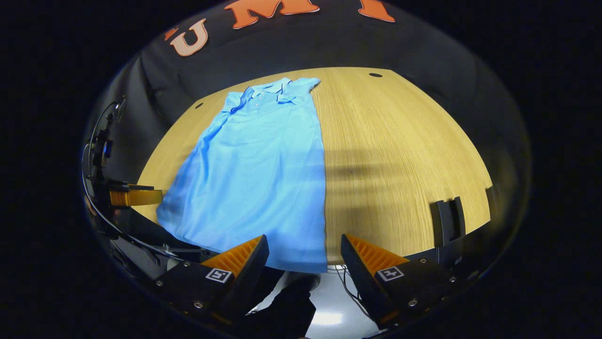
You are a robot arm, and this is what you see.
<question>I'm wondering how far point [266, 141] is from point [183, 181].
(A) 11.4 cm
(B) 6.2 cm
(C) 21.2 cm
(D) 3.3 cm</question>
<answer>C</answer>
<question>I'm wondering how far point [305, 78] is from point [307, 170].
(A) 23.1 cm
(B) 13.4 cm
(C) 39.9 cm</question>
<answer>C</answer>
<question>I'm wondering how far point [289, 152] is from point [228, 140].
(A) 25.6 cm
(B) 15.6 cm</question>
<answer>B</answer>
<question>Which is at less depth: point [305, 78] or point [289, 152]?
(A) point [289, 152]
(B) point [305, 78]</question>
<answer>A</answer>
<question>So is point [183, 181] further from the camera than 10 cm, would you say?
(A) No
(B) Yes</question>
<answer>B</answer>
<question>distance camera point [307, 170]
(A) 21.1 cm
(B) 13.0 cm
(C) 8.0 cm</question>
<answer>A</answer>
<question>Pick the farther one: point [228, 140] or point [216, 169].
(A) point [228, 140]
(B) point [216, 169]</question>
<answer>A</answer>
